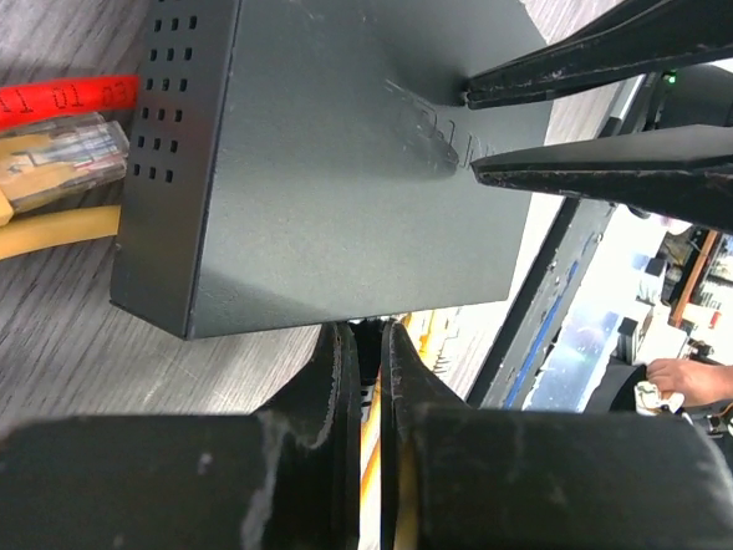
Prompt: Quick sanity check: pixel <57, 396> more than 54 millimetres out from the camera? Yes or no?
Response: Yes.

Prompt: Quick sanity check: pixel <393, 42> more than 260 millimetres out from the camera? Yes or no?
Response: No.

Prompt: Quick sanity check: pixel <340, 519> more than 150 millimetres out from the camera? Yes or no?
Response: No.

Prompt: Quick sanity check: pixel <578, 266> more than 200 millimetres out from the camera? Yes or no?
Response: Yes.

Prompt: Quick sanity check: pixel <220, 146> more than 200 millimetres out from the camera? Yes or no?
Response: No.

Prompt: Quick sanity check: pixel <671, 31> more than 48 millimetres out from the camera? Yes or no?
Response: Yes.

